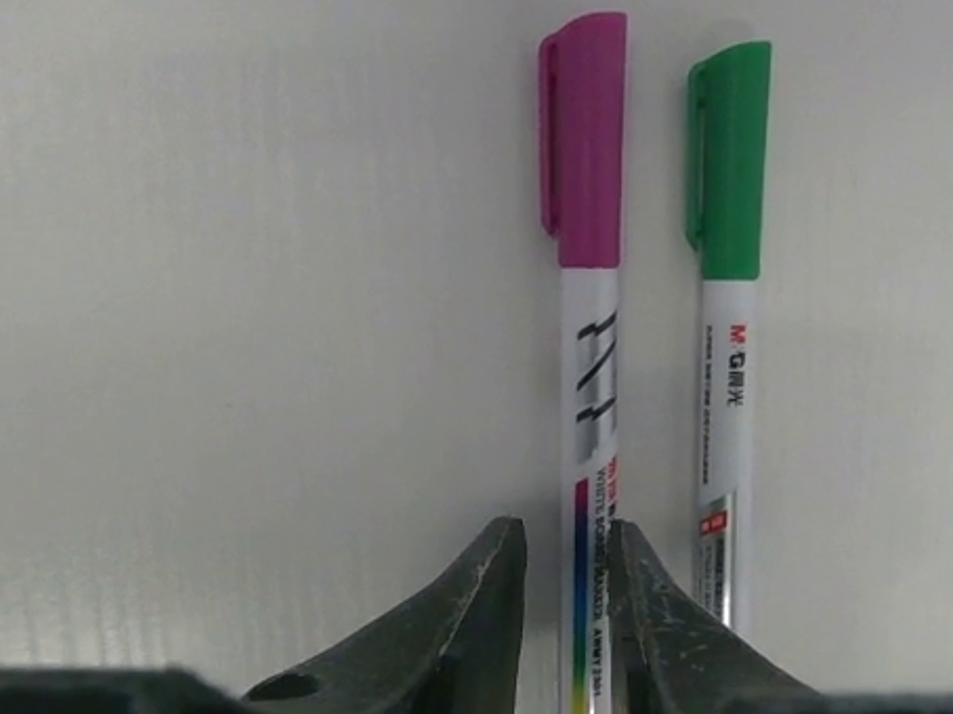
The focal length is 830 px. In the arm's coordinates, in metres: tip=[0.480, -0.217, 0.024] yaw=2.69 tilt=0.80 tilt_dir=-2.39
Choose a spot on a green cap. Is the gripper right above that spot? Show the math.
Green cap: pixel (731, 85)
Going straight down, the gripper lands at: (587, 527)
Offset right in the picture: about 0.024 m
Offset up in the picture: about 0.082 m
Picture right, in the arm's axes = (cos(yaw), sin(yaw)) = (cos(2.69), sin(2.69)) = (-0.900, 0.436)
Picture up, in the arm's axes = (-sin(yaw), cos(yaw)) = (-0.436, -0.900)
Move = offset right * picture right + offset up * picture up = 0.024 * (-0.900, 0.436) + 0.082 * (-0.436, -0.900) = (-0.057, -0.063) m
Goal = tip + move = (0.480, -0.217) + (-0.057, -0.063) = (0.423, -0.280) m
Distance to move = sqrt((-0.057)^2 + (-0.063)^2) = 0.085 m
Lined up (within 0.02 m)? 0.085 >= 0.02, so no
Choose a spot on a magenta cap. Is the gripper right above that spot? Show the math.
Magenta cap: pixel (582, 59)
Going straight down, the gripper lands at: (587, 527)
Offset right in the picture: about -0.004 m
Offset up in the picture: about 0.082 m
Picture right, in the arm's axes = (cos(yaw), sin(yaw)) = (cos(2.69), sin(2.69)) = (-0.900, 0.436)
Picture up, in the arm's axes = (-sin(yaw), cos(yaw)) = (-0.436, -0.900)
Move = offset right * picture right + offset up * picture up = -0.004 * (-0.900, 0.436) + 0.082 * (-0.436, -0.900) = (-0.032, -0.076) m
Goal = tip + move = (0.480, -0.217) + (-0.032, -0.076) = (0.448, -0.293) m
Distance to move = sqrt((-0.032)^2 + (-0.076)^2) = 0.082 m
Lined up (within 0.02 m)? 0.082 >= 0.02, so no
